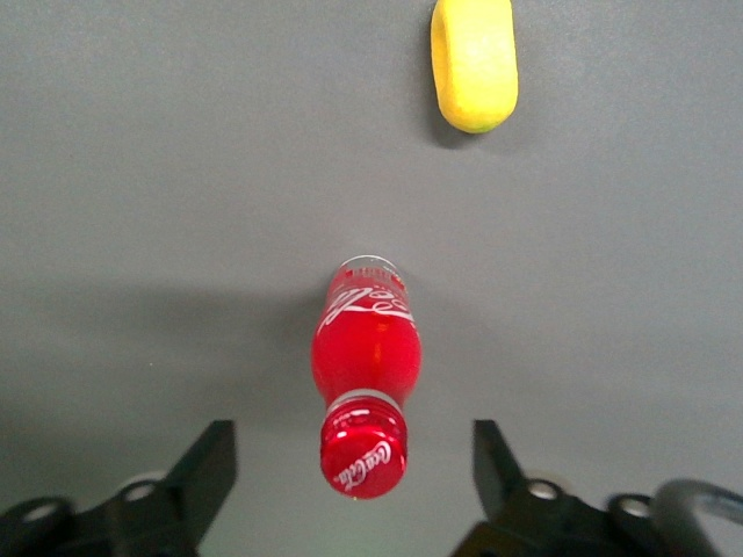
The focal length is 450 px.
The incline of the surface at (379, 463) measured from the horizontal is 3°.
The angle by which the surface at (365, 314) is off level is 74°.
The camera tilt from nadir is 14°.
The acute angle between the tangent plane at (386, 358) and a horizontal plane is 65°.
